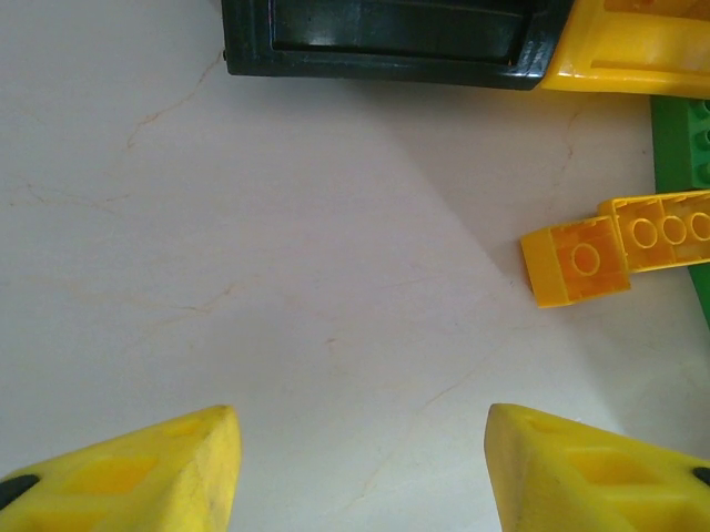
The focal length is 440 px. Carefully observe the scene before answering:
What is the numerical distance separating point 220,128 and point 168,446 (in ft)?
0.42

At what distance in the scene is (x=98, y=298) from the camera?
0.492 ft

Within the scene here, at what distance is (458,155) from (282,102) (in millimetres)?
79

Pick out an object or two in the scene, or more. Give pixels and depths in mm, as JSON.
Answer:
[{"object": "yellow bin", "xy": [643, 44], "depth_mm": 171}, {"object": "black bin", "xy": [376, 40], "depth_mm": 151}, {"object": "yellow brick", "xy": [578, 261], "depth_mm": 173}]

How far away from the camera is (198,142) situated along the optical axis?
0.17 m

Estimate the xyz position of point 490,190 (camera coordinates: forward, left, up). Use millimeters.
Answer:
(192, -60, 33)

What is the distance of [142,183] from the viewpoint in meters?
0.16

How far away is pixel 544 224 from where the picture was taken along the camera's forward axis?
196 mm

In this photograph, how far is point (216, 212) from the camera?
0.16 metres

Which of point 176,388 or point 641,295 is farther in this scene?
point 641,295

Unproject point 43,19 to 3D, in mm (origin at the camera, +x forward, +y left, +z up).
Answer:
(161, 116, 91)

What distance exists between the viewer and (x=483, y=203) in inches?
7.50

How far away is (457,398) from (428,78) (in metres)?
0.12

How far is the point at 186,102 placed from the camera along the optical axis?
0.17 meters

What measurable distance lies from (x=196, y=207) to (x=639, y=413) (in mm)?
207

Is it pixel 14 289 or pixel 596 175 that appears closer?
pixel 14 289

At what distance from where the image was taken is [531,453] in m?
0.07
